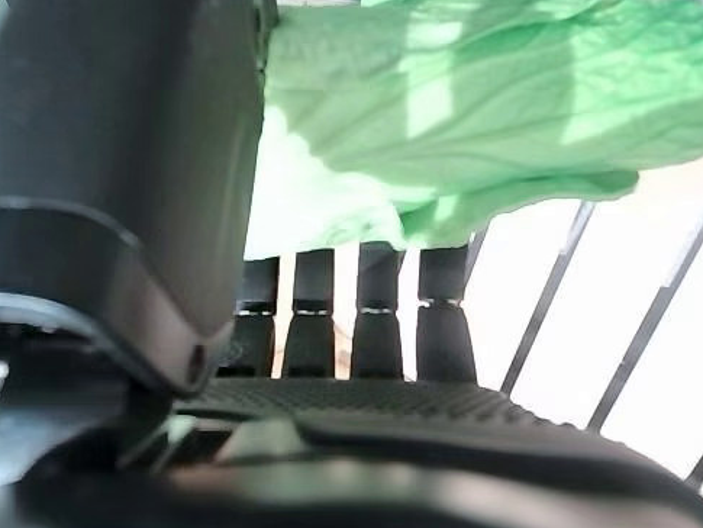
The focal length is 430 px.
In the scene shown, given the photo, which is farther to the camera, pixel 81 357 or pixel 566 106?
pixel 566 106

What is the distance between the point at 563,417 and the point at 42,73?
0.444 metres

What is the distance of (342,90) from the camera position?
103mm

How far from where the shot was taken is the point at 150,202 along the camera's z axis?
0.045 meters

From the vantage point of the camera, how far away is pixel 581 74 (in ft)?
0.338

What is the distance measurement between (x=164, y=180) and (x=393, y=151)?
0.234ft

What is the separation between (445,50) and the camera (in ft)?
0.339

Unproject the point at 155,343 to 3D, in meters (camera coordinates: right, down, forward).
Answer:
(-0.020, 0.008, 0.045)

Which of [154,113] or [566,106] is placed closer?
[154,113]

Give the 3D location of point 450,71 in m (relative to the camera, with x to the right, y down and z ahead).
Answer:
(0.023, -0.045, 0.103)

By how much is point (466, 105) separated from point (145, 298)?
88 mm

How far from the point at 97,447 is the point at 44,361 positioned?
0.034 feet

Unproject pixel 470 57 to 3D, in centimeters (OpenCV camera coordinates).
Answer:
(2.8, -4.8, 10.3)

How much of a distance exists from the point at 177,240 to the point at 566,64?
0.098 metres

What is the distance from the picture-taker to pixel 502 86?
0.338ft

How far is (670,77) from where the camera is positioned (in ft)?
0.340

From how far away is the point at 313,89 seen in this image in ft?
0.338

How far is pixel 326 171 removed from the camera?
0.111m

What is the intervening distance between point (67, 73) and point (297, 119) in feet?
0.211

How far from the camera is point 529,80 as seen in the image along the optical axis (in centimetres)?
10.3
